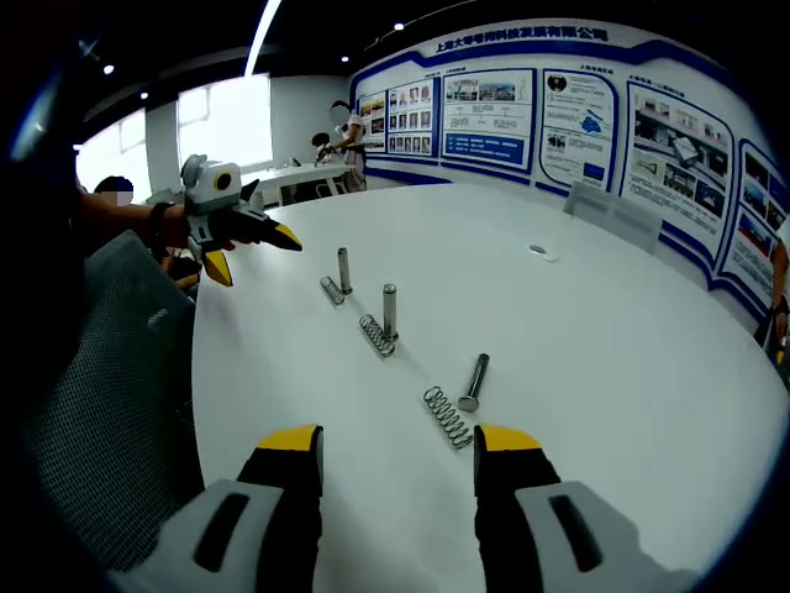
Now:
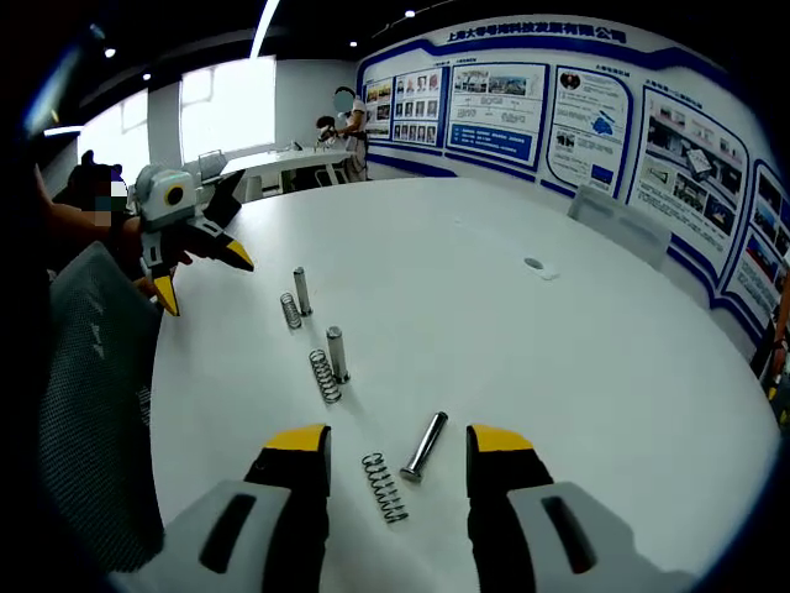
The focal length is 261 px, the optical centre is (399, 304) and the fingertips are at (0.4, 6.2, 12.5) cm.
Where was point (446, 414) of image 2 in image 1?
[488, 356]
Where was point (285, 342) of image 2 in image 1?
[330, 317]
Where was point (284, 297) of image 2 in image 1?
[323, 279]
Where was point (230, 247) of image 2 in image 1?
[278, 229]
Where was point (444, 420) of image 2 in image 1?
[487, 362]
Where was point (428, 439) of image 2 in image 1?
[479, 374]
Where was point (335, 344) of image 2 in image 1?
[389, 300]
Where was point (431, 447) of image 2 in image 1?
[480, 383]
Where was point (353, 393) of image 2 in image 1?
[404, 347]
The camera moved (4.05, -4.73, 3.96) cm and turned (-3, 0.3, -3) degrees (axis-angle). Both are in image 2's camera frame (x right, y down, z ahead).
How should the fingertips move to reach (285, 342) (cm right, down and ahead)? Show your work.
In image 1: (330, 317)
Lens distortion: too large to triangulate
Depth by eye ≈ 25.1 cm
Right of the camera ≈ -11.8 cm
Down from the camera ≈ 3.9 cm
From the fingertips = (right, down, depth) − fingertips = (-11.8, 3.9, 25.1) − (0.4, 6.2, 12.5) = (-12.2, -2.3, 12.6) cm
Would closing now pinch that exact spot? no
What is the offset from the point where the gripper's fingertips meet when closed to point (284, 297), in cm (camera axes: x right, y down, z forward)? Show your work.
In image 1: (323, 279)
Lens distortion: too large to triangulate
Depth by eye ≈ 29.3 cm
Right of the camera ≈ -13.9 cm
Down from the camera ≈ -0.9 cm
From the fingertips = (right, down, depth) − fingertips = (-13.9, -0.9, 29.3) − (0.4, 6.2, 12.5) = (-14.3, -7.1, 16.8) cm
Would closing now pinch that exact spot? no
